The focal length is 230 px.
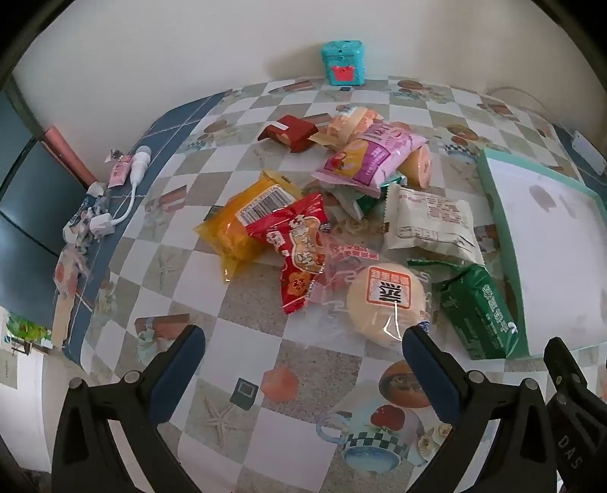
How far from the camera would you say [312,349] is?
0.17 m

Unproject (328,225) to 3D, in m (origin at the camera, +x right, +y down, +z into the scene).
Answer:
(0.022, -0.029, 0.192)

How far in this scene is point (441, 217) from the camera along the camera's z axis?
15.4 cm

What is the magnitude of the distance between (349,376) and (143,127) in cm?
95.4

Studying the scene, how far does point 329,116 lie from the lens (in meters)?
0.30

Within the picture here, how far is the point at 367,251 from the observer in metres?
0.15

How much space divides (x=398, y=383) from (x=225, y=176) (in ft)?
0.99

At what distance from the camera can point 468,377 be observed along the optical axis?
0.06 metres

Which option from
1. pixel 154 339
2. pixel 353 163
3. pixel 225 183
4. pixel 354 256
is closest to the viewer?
pixel 354 256

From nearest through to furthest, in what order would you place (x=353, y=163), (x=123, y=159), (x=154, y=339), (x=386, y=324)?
(x=386, y=324), (x=353, y=163), (x=154, y=339), (x=123, y=159)

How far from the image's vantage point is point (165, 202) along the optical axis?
0.30 meters

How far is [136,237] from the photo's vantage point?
282 millimetres

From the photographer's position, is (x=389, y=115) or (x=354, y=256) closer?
(x=354, y=256)

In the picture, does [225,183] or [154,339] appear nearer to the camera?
[154,339]

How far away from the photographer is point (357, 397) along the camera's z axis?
149mm

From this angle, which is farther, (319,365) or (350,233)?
(350,233)

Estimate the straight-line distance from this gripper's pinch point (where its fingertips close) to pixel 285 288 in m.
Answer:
0.05

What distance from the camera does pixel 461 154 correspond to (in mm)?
225

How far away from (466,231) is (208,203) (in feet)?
0.91

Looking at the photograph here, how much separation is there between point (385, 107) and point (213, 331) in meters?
0.38

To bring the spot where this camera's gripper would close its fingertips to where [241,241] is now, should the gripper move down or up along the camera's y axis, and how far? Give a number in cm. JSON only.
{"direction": "up", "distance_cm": 5.2}

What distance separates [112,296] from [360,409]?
0.33 metres

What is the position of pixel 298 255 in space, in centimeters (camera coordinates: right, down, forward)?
(-0.3, -0.4, 16.4)

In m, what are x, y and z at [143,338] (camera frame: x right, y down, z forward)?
(-0.178, 0.087, 0.207)

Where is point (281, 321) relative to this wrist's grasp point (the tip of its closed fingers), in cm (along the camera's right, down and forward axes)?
(-1.7, 1.5, 5.7)

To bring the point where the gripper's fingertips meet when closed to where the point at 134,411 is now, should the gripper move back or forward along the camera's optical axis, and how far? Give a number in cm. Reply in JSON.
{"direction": "back", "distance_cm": 8.8}

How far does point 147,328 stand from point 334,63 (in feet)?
1.64
